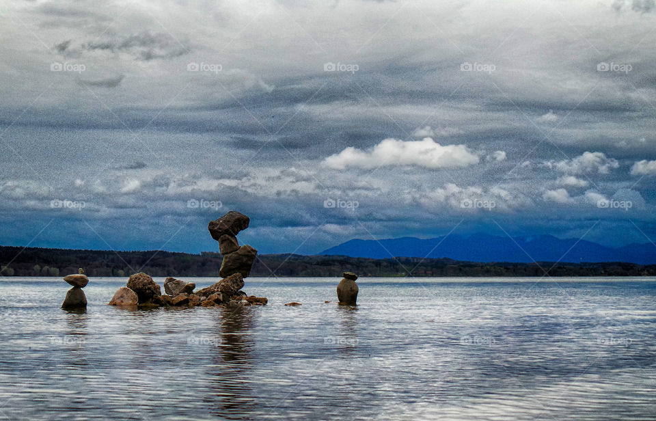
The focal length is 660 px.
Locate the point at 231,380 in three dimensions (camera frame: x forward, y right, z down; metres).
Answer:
(18.08, -2.63, 4.62)

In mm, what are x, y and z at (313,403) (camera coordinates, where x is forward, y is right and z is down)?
(15016, -332, 4367)

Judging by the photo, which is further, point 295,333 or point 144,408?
point 295,333

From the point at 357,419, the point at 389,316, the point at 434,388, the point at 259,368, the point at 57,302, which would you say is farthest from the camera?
the point at 57,302

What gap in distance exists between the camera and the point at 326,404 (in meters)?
14.9

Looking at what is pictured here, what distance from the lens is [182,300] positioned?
6219cm

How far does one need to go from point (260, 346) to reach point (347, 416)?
45.1 feet

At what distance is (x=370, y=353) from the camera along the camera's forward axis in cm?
2477

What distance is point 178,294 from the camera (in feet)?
212

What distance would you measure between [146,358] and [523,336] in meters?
18.8

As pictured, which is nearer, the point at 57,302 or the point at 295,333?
the point at 295,333

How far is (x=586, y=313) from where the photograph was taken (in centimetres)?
5416

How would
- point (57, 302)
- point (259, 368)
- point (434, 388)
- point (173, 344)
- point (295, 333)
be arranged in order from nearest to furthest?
point (434, 388) < point (259, 368) < point (173, 344) < point (295, 333) < point (57, 302)

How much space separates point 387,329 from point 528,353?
40.1 ft

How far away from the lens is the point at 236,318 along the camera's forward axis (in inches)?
1773

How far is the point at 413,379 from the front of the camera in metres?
18.6

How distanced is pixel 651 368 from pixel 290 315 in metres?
31.9

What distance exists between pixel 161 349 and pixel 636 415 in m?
17.2

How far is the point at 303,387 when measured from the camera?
1722 centimetres

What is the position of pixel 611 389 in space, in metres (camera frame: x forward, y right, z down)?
(17.02, 7.26, 4.58)

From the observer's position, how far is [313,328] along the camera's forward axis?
36.9 m

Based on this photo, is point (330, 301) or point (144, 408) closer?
point (144, 408)

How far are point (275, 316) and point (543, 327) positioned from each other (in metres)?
18.9
